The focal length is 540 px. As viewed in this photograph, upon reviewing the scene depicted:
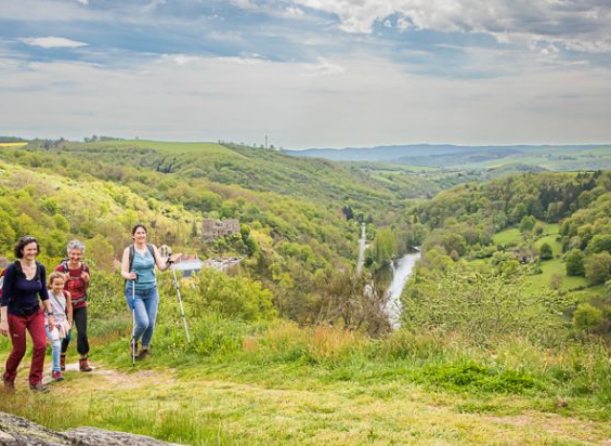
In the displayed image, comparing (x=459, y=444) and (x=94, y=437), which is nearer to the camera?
(x=94, y=437)

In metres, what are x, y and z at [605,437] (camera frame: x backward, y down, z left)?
(-5.62, 2.22, -3.08)

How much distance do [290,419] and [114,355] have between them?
613 centimetres

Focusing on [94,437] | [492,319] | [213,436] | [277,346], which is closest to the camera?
[94,437]

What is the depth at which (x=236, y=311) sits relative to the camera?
28.9 metres

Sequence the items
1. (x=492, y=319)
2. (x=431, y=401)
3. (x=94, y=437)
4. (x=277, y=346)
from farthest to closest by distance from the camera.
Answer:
(x=492, y=319) > (x=277, y=346) > (x=431, y=401) > (x=94, y=437)

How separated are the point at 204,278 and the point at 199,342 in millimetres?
20615

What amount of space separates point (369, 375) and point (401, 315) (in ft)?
46.6

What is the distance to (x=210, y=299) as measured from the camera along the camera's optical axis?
26.8 m

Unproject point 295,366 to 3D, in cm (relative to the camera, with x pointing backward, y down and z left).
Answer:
(-897, 243, 18)

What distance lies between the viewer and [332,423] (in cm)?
598

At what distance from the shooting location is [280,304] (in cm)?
5113

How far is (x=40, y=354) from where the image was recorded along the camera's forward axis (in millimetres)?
7809

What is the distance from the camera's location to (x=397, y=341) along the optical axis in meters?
9.12

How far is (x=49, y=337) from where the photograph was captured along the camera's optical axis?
894 centimetres

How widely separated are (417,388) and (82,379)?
235 inches

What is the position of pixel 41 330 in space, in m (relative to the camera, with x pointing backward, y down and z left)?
(-7.67, 1.60, 3.90)

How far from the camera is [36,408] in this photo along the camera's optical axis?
5319 mm

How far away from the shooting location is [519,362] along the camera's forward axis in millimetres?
7843

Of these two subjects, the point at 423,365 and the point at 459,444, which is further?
the point at 423,365

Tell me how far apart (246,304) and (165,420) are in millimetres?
26398

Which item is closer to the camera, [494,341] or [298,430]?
[298,430]

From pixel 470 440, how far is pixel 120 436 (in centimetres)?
351
